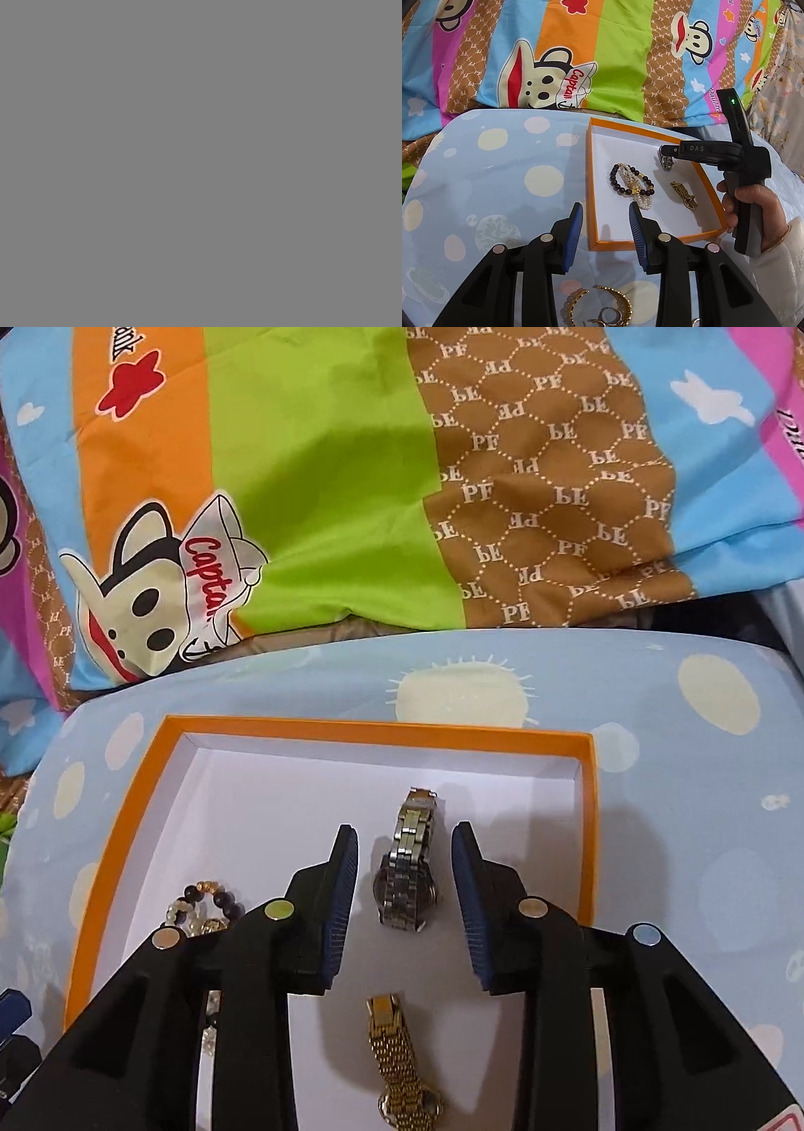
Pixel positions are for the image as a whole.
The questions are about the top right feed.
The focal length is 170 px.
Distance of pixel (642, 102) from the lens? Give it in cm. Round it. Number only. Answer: 38
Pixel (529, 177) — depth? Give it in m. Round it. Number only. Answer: 0.19
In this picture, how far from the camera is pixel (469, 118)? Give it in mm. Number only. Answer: 232
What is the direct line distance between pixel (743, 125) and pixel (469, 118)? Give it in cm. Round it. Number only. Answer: 43
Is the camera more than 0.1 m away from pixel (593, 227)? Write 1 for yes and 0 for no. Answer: 1
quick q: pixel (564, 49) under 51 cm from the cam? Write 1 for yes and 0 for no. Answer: 1
